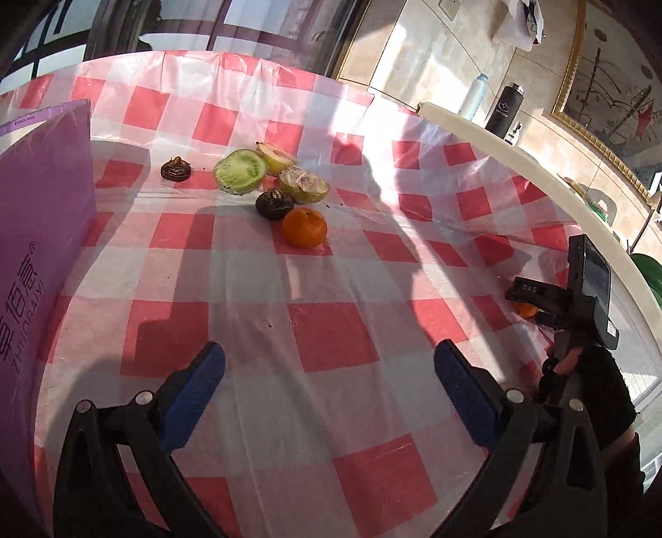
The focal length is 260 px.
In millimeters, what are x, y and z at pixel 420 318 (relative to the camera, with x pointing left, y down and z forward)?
(-83, 42, 221)

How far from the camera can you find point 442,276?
29.4 centimetres

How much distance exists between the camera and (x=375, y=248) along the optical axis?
284 millimetres

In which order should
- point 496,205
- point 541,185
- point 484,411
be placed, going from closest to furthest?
1. point 484,411
2. point 496,205
3. point 541,185

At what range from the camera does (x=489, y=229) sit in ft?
1.171

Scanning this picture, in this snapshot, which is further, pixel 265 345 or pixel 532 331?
pixel 532 331

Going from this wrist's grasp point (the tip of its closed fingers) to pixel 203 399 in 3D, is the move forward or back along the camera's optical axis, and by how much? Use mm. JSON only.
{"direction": "back", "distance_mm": 49}

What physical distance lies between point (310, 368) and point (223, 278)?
0.303 ft

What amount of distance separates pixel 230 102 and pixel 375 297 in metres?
0.313

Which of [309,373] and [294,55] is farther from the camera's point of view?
[294,55]

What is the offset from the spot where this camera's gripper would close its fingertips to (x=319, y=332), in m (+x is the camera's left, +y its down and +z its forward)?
(0.007, 0.007, 0.044)

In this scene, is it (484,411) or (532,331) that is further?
(532,331)

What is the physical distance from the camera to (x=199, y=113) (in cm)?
26.4

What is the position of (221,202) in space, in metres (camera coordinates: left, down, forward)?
(0.118, -0.077, 0.254)

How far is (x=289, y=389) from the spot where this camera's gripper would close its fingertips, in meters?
0.041

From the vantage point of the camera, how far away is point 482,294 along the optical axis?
297 millimetres

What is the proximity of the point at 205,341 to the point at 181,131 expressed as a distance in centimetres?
29.9

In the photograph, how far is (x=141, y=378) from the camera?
10.5 centimetres

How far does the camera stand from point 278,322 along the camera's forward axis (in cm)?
16.9

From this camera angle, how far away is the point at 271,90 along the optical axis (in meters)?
0.288

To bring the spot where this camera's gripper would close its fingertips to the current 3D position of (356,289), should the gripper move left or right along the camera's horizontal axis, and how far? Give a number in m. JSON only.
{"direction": "right", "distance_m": 0.024}

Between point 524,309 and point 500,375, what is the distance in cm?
14.9

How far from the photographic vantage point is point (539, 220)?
0.288 meters

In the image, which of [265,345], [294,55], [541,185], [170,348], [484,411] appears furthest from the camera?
[294,55]

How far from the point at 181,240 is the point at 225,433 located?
159 mm

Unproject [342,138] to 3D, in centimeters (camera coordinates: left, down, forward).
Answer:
(-2.0, -21.9, 37.6)

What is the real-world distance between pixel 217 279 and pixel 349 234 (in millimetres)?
160
